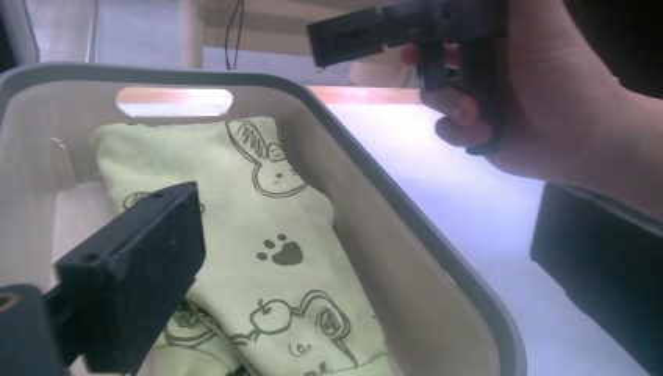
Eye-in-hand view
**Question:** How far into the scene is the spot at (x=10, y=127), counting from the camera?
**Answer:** 18.1 cm

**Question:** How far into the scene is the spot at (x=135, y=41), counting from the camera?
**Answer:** 212.5 cm

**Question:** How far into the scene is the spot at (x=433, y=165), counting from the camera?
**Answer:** 42.0 cm

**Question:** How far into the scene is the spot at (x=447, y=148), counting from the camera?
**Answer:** 46.5 cm

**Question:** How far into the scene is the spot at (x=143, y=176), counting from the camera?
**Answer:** 21.4 cm

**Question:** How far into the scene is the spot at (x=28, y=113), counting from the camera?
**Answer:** 19.9 cm

